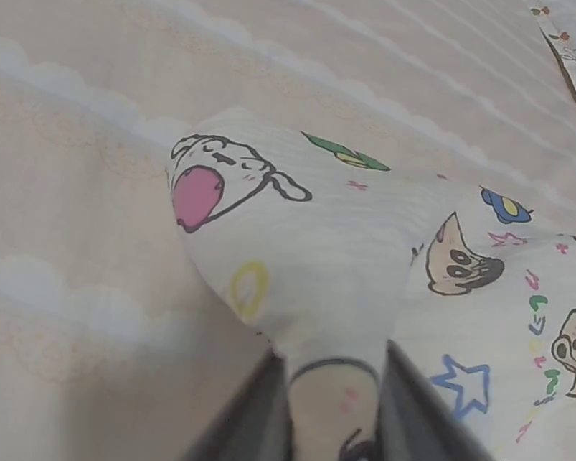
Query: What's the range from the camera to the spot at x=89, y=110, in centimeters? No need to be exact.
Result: About 14 centimeters.
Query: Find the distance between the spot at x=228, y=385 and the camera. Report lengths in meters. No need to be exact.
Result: About 0.13 meters.
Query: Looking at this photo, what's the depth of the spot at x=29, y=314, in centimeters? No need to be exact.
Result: About 11 centimeters.
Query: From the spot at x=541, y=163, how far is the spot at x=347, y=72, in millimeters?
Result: About 232 millimeters.
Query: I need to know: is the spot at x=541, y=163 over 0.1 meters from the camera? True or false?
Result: True.
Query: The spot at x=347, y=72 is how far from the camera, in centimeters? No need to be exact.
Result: About 22 centimeters.
